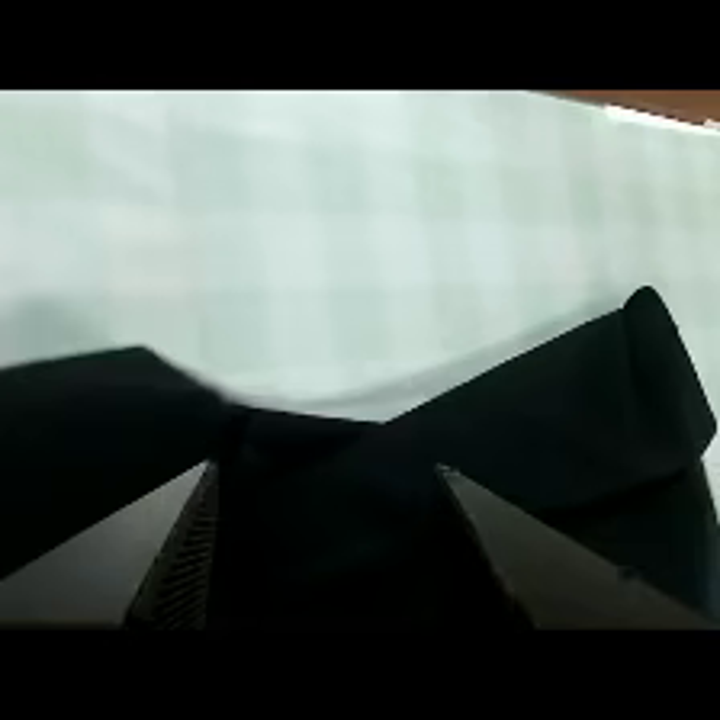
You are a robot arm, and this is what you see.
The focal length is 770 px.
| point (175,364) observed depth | 33 cm |
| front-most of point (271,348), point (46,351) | Point (46,351) |
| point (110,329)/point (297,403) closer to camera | Point (110,329) |
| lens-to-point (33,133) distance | 31 cm |
